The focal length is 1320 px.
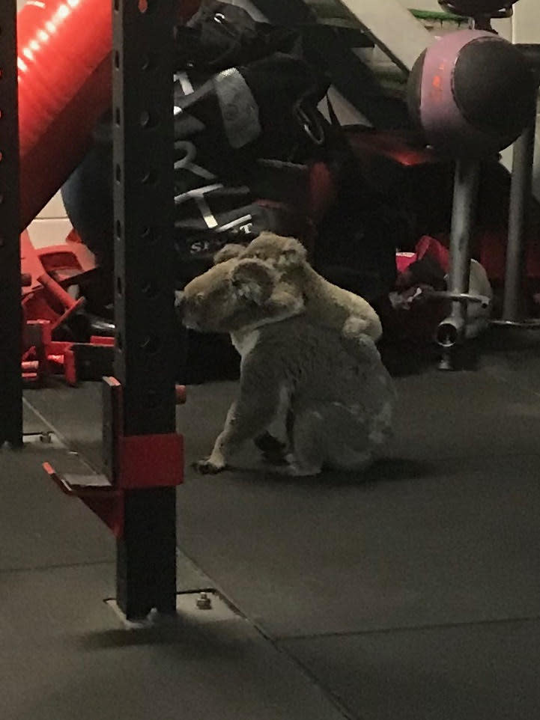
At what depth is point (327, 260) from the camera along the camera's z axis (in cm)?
375

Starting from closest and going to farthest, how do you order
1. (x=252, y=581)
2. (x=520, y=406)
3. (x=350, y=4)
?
(x=252, y=581)
(x=520, y=406)
(x=350, y=4)

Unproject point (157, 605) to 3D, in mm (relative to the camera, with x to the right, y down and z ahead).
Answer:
(-159, 347, 1866)

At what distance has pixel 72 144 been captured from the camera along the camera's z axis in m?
3.41

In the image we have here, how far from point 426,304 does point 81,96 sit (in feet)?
3.86

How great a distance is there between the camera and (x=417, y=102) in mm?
3631

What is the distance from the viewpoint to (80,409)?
10.4ft

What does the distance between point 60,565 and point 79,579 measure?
0.24 ft

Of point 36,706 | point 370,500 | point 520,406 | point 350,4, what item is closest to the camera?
point 36,706

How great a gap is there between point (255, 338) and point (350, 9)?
75.6 inches

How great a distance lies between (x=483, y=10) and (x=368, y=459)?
1.65 m

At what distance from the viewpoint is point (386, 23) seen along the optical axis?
4141 millimetres

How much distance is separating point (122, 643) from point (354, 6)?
2.85m

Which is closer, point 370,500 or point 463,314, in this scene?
point 370,500

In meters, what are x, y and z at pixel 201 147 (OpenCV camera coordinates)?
(-0.18, -0.57, 3.53)

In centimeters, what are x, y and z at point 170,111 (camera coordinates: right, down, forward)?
(-13, -32, 173)

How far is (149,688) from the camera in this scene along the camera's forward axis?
5.34ft

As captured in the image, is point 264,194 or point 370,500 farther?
point 264,194

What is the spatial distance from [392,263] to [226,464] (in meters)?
1.30

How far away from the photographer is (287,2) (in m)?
4.59

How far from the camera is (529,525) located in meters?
2.34

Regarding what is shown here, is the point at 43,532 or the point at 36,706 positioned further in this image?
the point at 43,532

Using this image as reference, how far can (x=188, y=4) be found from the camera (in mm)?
3500
